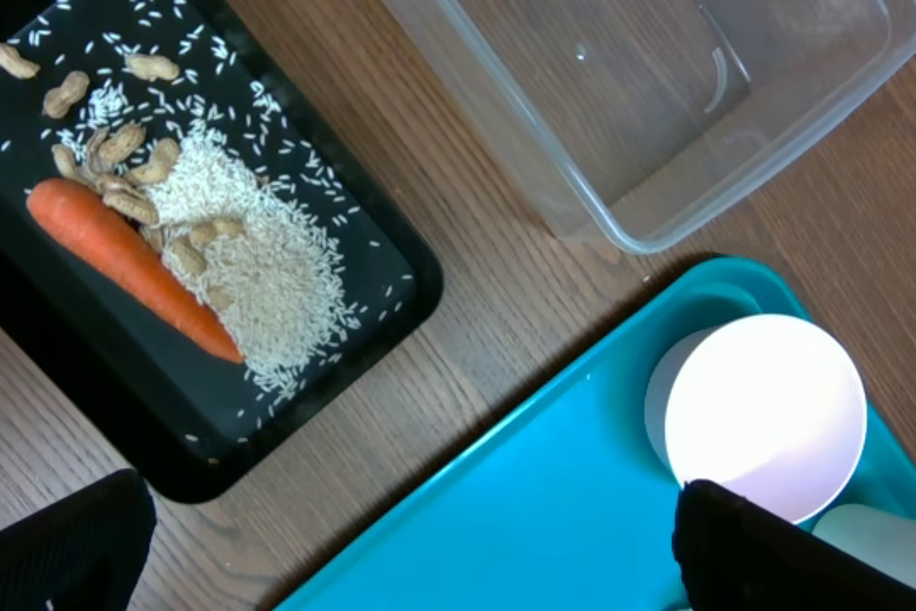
Picture this frame reflected across its vertical center line. On which side of the cup, right or left, does the carrot land?
A: left
B: right
B: right
If you cut the picture in two and binned the half without the carrot, which half, left or right, did you bin?
A: left
B: right
B: right
Would cropping away the left half of the photo leave the cup in it?
A: no
B: yes
B: yes
Because of the black tray seen at (x=139, y=397), which side of the frame is the safe lane, left or right?
A: left
B: right
B: right
